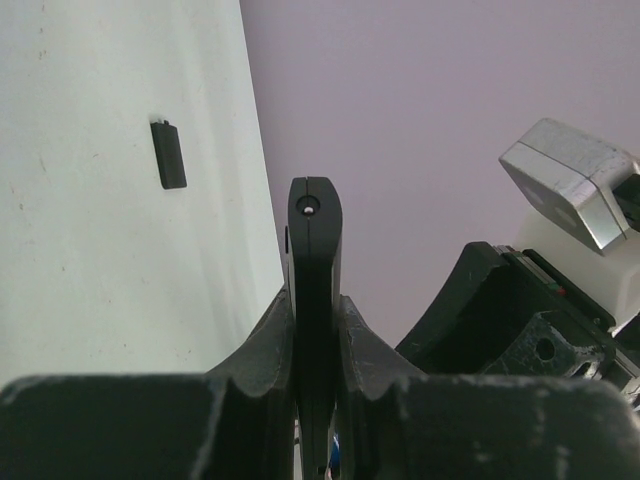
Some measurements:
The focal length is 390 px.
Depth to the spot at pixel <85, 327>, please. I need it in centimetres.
22.5
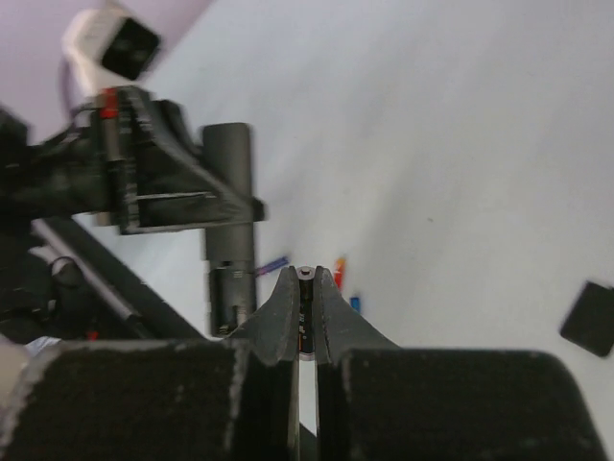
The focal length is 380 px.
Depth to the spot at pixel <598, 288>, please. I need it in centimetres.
32.4
